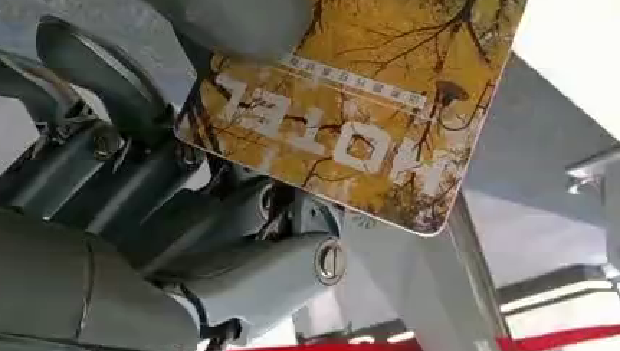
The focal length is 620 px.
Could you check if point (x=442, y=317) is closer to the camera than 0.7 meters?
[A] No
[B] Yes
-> A
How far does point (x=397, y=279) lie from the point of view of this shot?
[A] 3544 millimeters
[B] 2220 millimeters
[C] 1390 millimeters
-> C
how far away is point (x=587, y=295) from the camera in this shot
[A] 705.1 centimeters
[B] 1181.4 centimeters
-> A
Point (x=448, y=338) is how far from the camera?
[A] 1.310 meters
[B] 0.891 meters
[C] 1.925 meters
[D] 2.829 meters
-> A
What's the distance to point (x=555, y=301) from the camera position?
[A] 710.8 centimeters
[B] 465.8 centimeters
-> A
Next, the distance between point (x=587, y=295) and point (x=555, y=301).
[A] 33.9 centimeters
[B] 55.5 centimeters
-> A
